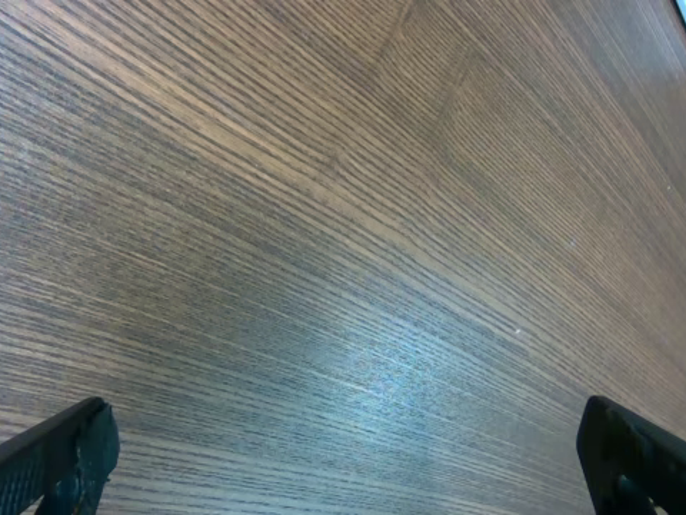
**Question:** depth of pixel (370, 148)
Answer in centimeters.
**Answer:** about 17.3 centimeters

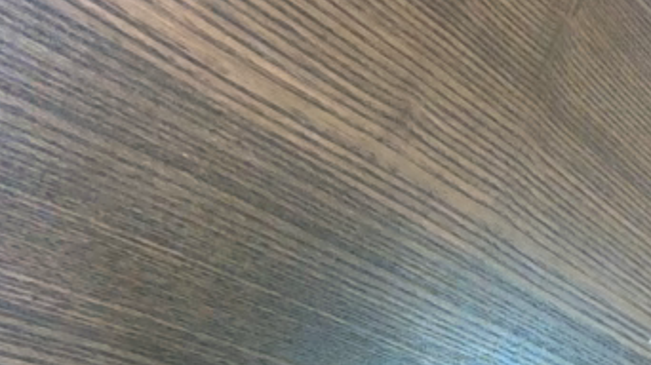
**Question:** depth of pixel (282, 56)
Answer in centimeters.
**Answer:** about 15.3 centimeters

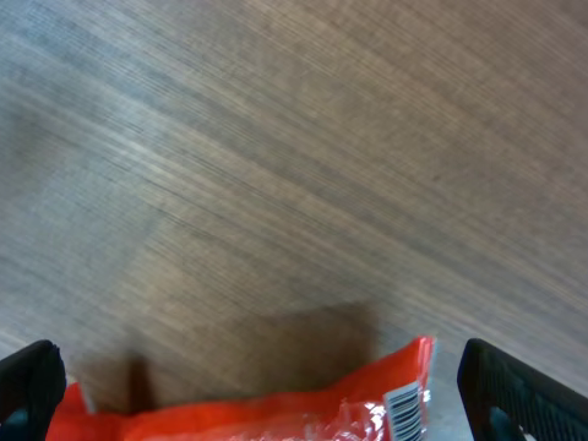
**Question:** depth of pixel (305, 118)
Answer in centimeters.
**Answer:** about 16.8 centimeters

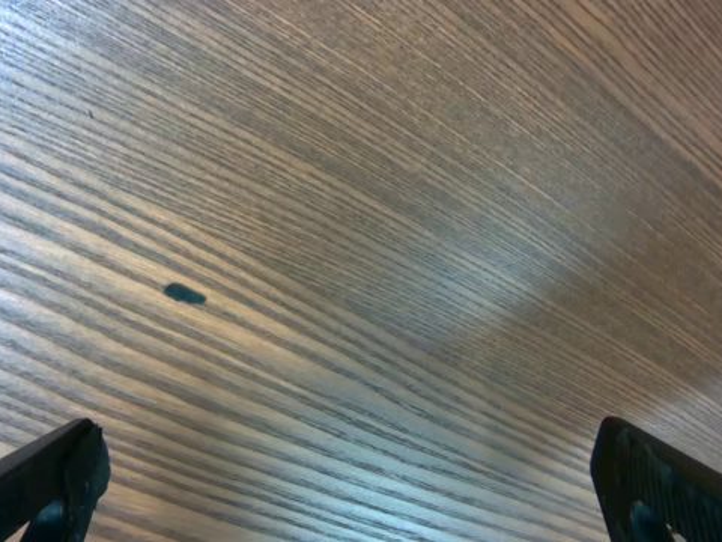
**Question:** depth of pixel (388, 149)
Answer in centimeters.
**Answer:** about 16.6 centimeters

